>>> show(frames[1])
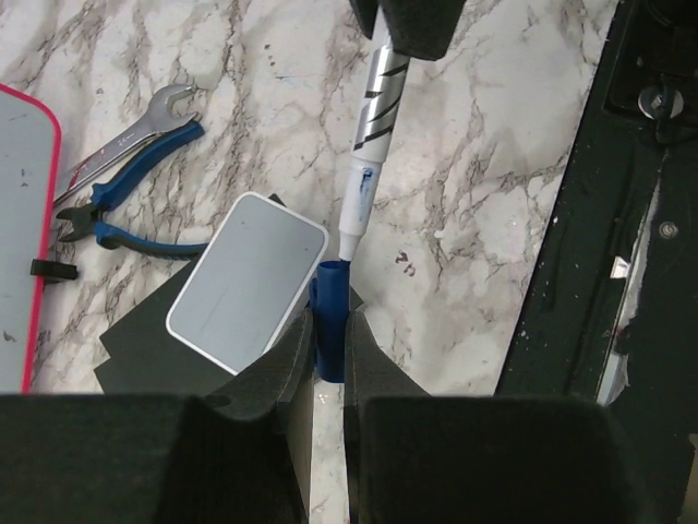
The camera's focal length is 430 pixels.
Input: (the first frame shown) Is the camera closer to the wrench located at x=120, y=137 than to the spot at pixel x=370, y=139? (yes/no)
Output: No.
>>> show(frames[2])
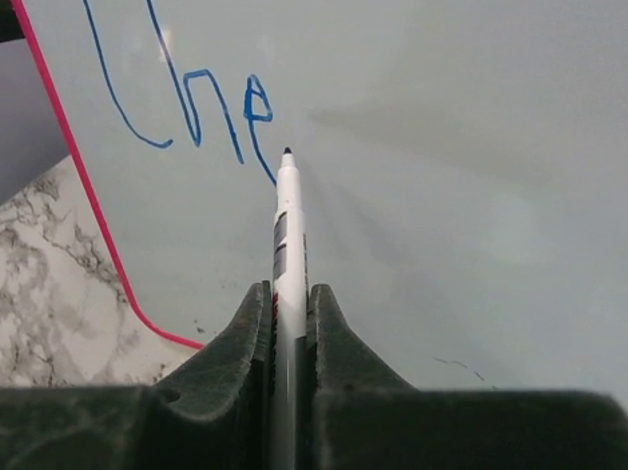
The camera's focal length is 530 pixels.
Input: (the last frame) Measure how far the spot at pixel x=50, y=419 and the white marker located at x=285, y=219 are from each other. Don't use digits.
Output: One hundred twenty-six millimetres.
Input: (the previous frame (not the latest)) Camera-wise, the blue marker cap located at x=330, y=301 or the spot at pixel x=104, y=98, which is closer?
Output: The blue marker cap located at x=330, y=301.
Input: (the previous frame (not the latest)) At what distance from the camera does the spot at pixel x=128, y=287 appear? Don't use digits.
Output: Three hundred fifty-four millimetres.
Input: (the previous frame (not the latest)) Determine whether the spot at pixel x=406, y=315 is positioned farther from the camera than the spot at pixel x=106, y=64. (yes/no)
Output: No.
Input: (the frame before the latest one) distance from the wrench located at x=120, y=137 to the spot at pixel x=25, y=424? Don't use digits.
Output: Four hundred thirteen millimetres.
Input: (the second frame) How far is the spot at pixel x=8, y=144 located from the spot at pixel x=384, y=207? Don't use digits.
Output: Four hundred thirty-five millimetres.
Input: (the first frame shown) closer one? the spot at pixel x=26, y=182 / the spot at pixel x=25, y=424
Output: The spot at pixel x=25, y=424.
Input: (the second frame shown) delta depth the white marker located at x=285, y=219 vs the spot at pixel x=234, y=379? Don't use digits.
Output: Seventy-four millimetres.
